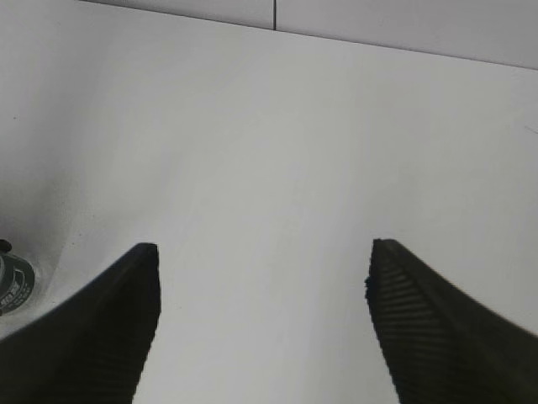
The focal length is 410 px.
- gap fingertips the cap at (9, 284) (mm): 350
